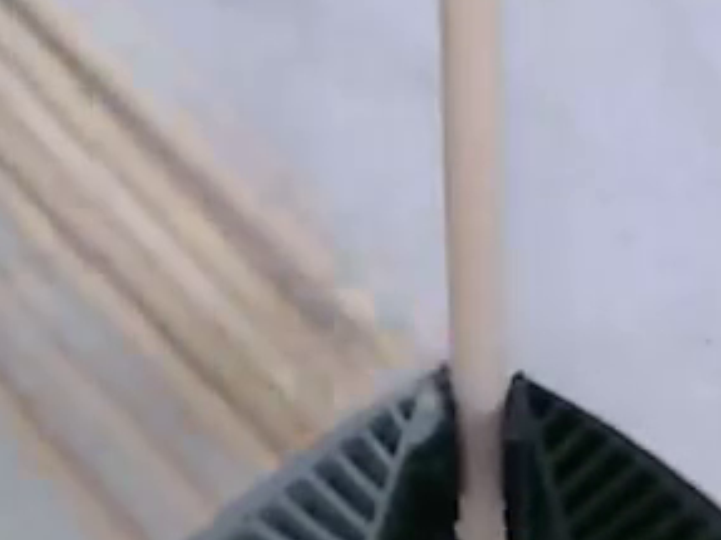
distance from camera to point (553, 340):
16 cm.
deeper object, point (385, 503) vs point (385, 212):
Point (385, 212).
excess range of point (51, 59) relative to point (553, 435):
4 cm.
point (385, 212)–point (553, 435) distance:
5 cm.
